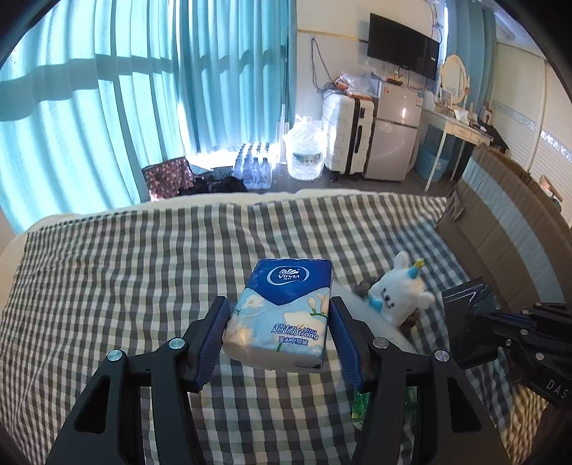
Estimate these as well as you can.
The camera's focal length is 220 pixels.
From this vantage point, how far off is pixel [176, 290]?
8.1 inches

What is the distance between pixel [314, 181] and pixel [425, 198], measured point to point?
51.5 inches

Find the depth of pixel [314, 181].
61.5 inches

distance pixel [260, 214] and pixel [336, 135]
52.5 inches

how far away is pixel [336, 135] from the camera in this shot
52.2 inches

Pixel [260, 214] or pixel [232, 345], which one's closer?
pixel [232, 345]

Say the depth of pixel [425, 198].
12.3 inches

